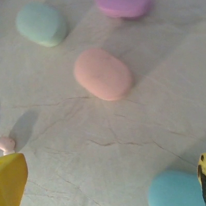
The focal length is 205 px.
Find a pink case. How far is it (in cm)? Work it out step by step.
Location: (103, 74)
Endpoints: (90, 93), (115, 57)
Apparent size = √((115 − 90)² + (93 − 57)²) = 44 px
Physical size ≈ 4.1 cm
Distance from the camera = focal length × physical size ÷ apparent size = 205 × 4.1 ÷ 44 = 19.1 cm
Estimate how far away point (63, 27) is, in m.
0.222
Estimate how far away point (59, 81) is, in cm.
23.4
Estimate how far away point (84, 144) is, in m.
0.216
